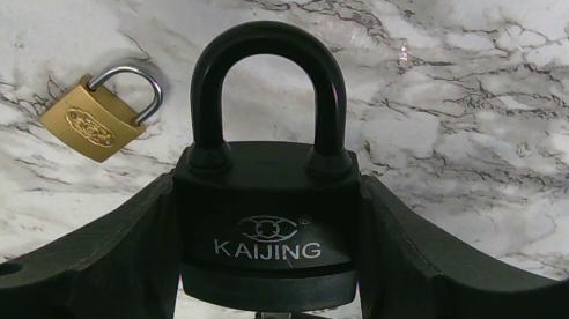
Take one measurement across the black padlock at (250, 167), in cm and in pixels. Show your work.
Real size ≈ 5.3 cm
Opposite edges: (176, 167), (356, 167)
Apparent size = 356 - 176 = 180 px
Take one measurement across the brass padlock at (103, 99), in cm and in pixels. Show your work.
Real size ≈ 3.6 cm
Opposite edges: (83, 78), (137, 136)
Apparent size = √((137 - 83)² + (136 - 78)²) = 79 px
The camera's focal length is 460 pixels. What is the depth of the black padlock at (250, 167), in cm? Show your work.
Depth = focal length · real size / apparent size = 460 · 5.3 / 180 = 13.5 cm
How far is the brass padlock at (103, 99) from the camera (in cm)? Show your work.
Depth = focal length · real size / apparent size = 460 · 3.6 / 79 = 21.0 cm
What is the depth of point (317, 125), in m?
0.125
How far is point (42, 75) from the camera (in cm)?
20.5
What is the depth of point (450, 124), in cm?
23.9
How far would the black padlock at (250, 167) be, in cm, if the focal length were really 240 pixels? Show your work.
Depth = focal length · real size / apparent size = 240 · 5.3 / 180 = 7.1 cm
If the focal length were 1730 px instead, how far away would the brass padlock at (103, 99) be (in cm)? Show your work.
Depth = focal length · real size / apparent size = 1730 · 3.6 / 79 = 78.8 cm
